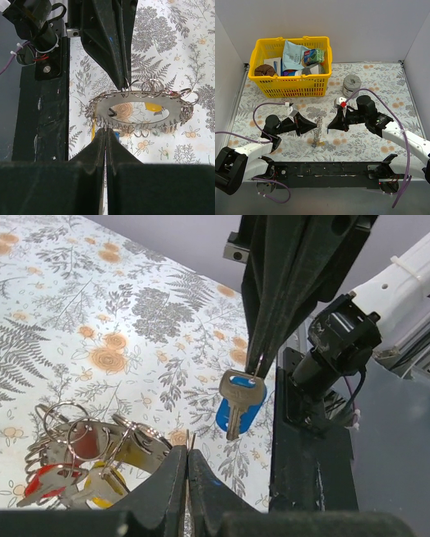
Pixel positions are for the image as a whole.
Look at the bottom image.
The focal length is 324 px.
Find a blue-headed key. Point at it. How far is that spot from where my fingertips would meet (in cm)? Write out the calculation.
Where the fingertips would meet: pixel (186, 454), depth ≈ 14.9 cm
Blue-headed key: pixel (241, 400), depth ≈ 17.7 cm
Ahead = object depth − fingertip depth = 17.7 − 14.9 = 2.8 cm
Right of the fingertips ≈ 3.0 cm
Down from the fingertips ≈ -2.6 cm
Straight-line distance = √(ahead² + right² + down²) = √(2.8² + 3.0² + (-2.6)²) = 4.9 cm
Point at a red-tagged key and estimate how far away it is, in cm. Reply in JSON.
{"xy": [45, 480], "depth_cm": 16.7}
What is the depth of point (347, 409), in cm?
52.5
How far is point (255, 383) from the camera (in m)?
0.172
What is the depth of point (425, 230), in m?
0.586
